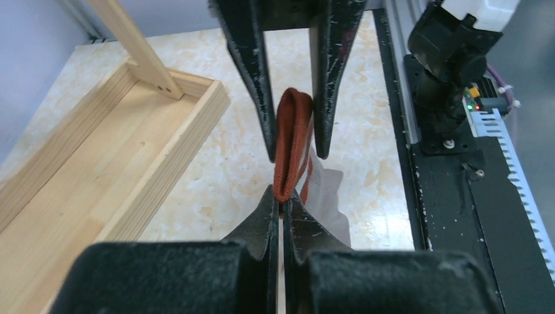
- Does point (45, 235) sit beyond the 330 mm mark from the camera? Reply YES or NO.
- YES
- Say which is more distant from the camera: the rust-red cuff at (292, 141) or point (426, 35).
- Point (426, 35), by depth.
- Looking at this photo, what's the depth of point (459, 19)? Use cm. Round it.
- The camera is 30 cm from point (459, 19).
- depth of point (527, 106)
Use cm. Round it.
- 41 cm.
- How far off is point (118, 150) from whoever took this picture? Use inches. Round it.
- 19 in from the camera.
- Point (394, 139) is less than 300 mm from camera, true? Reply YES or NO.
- NO
